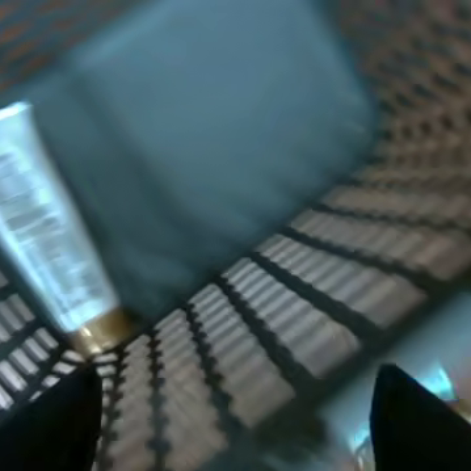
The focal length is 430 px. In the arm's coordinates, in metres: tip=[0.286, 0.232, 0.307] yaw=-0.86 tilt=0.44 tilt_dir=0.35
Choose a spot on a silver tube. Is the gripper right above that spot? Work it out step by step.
Silver tube: at (24, 215)
Spot straight below the gripper: (175, 260)
Offset right in the image ~ -0.116 m
Offset up in the image ~ 0.039 m
Image right, in the arm's axes = (cos(yaw), sin(yaw)) = (cos(-0.86), sin(-0.86)) = (0.652, -0.758)
Image up, in the arm's axes = (-sin(yaw), cos(yaw)) = (0.758, 0.652)
Move = offset right * image right + offset up * image up = -0.116 * (0.652, -0.758) + 0.039 * (0.758, 0.652) = (-0.046, 0.113) m
Goal = tip + move = (0.286, 0.232) + (-0.046, 0.113) = (0.240, 0.345) m
Length of the move = sqrt((-0.046)**2 + 0.113**2) = 0.122 m
Lined up (within 0.02 m)? 0.122 >= 0.02, so no
